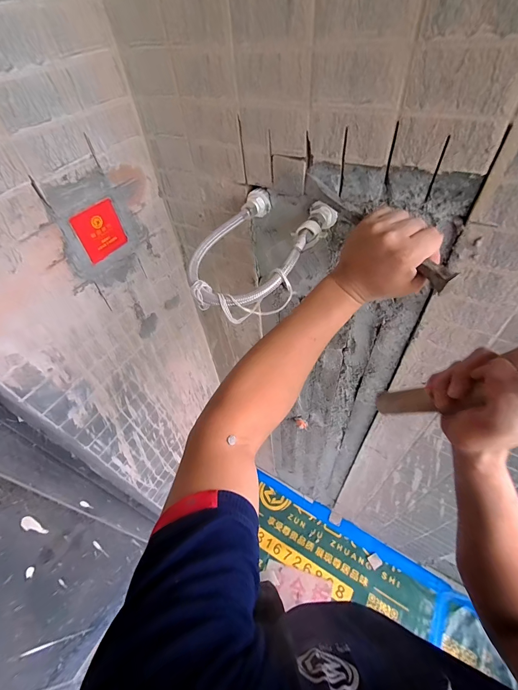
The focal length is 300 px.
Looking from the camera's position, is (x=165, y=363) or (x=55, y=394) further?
(x=165, y=363)

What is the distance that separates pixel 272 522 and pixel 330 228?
136.3cm

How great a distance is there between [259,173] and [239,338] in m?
0.42

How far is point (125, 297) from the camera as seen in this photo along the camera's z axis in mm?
587

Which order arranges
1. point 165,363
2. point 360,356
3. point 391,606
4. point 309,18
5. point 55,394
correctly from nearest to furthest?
point 309,18, point 55,394, point 360,356, point 165,363, point 391,606

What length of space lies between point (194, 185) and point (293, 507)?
1.41m

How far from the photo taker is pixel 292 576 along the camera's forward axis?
125.5 centimetres

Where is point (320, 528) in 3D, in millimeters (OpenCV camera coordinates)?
(279, 830, 1368)

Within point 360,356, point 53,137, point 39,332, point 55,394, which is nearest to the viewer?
point 53,137

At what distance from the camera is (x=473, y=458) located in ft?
0.97

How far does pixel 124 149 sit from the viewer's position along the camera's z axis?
484 millimetres

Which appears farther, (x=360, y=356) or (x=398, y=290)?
(x=360, y=356)

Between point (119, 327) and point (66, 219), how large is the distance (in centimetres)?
21.4

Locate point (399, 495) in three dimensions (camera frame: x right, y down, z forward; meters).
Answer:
(0.434, 0.465, 0.935)

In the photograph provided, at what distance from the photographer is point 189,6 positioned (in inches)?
13.43

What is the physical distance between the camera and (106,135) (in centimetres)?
45.1

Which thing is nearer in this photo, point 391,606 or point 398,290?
point 398,290

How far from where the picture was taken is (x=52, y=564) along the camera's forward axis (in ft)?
2.53

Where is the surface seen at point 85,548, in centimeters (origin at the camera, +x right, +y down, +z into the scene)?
(-48.9, 57.3, 84.9)

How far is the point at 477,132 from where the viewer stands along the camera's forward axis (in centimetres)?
29.4

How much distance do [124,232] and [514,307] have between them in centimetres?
60.3

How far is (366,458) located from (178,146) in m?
0.88

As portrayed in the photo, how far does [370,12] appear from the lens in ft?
0.90
